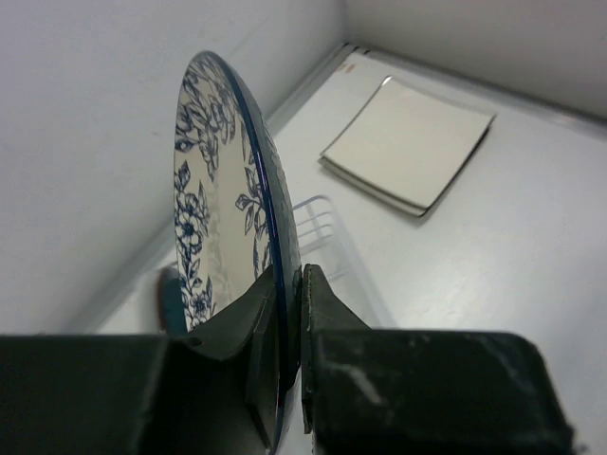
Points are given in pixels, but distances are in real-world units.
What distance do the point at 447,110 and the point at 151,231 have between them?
57.4 cm

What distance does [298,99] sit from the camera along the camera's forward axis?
737mm

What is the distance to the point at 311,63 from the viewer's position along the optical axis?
776mm

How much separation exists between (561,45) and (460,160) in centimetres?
23.4

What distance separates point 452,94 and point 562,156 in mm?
215

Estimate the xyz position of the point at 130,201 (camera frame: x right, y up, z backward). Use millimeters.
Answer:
(-289, 52, -606)

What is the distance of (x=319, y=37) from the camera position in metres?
0.771

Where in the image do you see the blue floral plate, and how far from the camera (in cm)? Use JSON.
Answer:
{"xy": [213, 181], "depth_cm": 22.0}

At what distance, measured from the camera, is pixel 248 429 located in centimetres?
7.3

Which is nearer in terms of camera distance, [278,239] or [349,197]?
[278,239]

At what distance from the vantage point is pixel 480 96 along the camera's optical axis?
66.6cm

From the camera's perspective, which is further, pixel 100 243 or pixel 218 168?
pixel 100 243

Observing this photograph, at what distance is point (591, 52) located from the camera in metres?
0.565

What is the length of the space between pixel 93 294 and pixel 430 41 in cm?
77.8

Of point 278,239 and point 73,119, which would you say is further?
point 73,119

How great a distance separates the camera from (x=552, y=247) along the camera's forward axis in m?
0.530

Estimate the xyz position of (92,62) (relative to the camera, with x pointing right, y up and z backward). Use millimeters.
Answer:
(-269, 216, -462)

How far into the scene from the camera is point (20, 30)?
396mm
